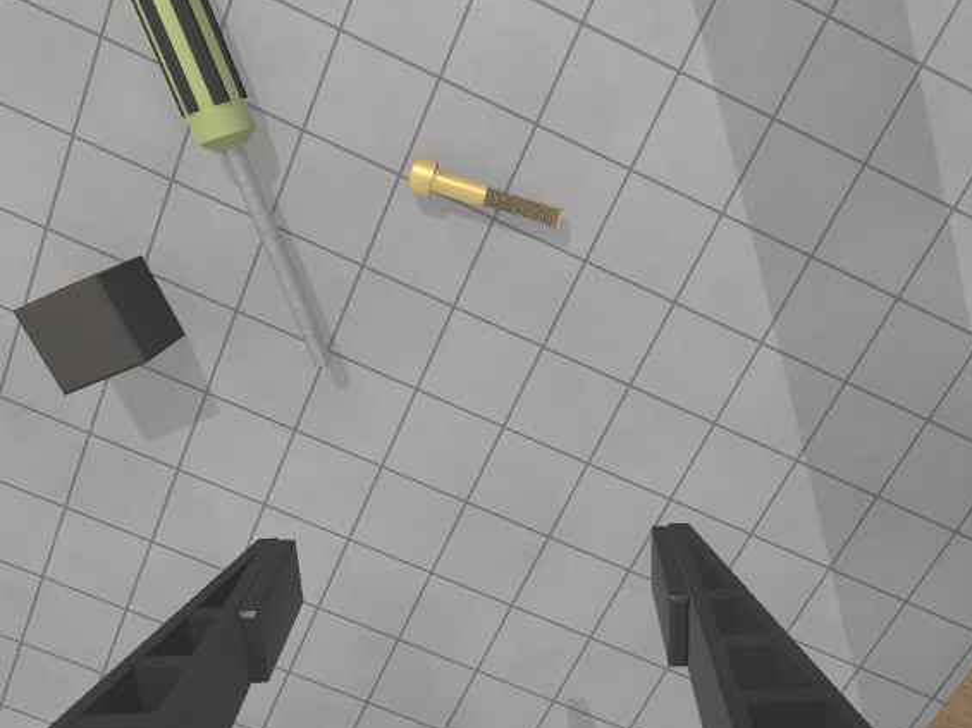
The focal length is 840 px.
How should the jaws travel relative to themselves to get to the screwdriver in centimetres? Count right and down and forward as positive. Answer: -6.9, -6.1, +10.6
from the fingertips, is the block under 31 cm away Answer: yes
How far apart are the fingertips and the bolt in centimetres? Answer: 11.6
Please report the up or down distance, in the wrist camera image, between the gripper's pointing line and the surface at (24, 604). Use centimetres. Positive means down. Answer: +9.3
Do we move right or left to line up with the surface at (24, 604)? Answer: left
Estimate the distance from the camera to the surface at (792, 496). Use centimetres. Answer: 23.9
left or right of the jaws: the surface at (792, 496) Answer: right
